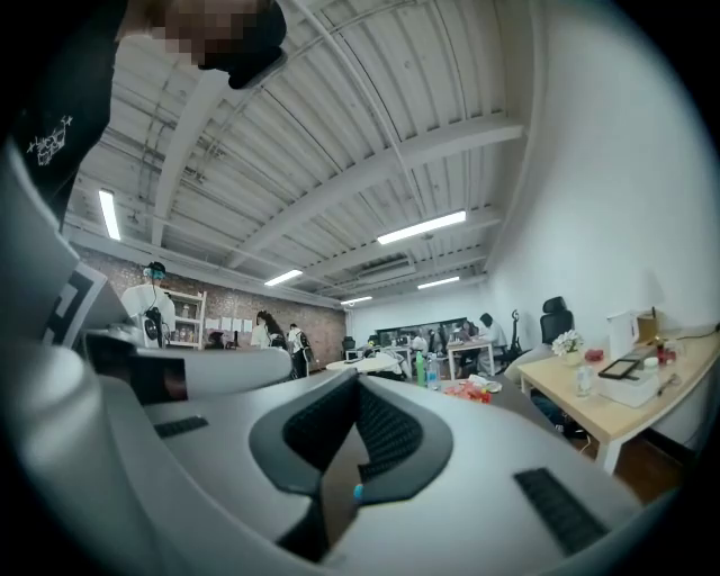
Looking through the camera, pixel 357,221 is about 8.7 ft away.
In this image, the depth of pixel 392,291 is roughly 16.8 ft.
Pixel 476,212 lies at roughly 8.1 ft from the camera.
The segment joining pixel 392,260 and pixel 392,291 has a length of 4.3 ft.
Measured from the camera, the closer of pixel 411,231 and pixel 437,205 is pixel 411,231.
Measured from the camera, pixel 392,260 is 13.4 ft away.
